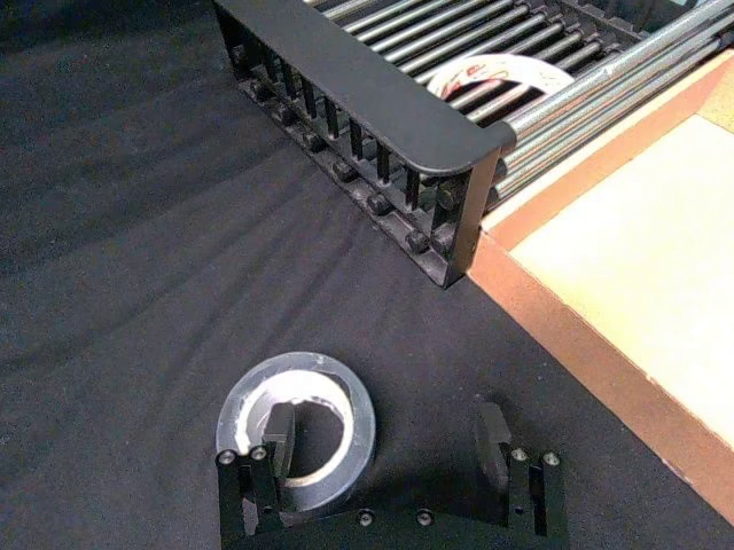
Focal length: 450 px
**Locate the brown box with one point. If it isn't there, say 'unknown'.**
<642, 251>

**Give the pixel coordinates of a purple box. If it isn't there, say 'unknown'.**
unknown

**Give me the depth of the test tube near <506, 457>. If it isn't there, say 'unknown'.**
unknown

